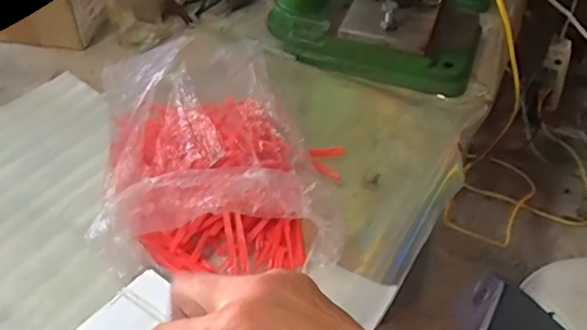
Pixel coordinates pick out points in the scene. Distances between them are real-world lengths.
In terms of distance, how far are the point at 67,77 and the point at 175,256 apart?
28.3cm

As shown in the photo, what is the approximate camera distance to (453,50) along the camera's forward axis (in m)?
0.66

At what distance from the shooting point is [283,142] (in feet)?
1.47

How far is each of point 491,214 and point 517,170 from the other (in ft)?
0.48

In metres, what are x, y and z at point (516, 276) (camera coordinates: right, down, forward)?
(0.451, 0.225, 1.122)

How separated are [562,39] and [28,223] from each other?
3.549 ft

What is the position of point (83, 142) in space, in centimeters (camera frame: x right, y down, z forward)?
(-19.7, -2.1, 52.2)

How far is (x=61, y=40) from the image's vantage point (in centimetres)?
65.3

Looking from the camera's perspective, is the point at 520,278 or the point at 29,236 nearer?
the point at 29,236

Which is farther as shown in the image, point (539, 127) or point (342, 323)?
point (539, 127)

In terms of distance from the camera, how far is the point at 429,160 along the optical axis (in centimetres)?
53.1

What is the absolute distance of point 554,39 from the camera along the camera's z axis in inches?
45.23

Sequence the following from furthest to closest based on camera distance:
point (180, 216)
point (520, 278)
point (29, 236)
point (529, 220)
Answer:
1. point (529, 220)
2. point (520, 278)
3. point (29, 236)
4. point (180, 216)

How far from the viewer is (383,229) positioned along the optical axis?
47.0 cm

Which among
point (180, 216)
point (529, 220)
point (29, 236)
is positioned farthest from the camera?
point (529, 220)

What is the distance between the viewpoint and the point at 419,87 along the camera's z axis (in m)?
0.62

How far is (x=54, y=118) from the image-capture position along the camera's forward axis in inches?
21.64

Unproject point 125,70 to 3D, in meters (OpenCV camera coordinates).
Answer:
(-0.153, -0.086, 0.506)

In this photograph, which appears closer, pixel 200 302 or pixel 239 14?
pixel 200 302

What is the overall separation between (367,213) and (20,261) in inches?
11.14

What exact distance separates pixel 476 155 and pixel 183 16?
865 millimetres

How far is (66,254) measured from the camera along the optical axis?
0.44 metres

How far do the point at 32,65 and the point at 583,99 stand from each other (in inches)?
59.29
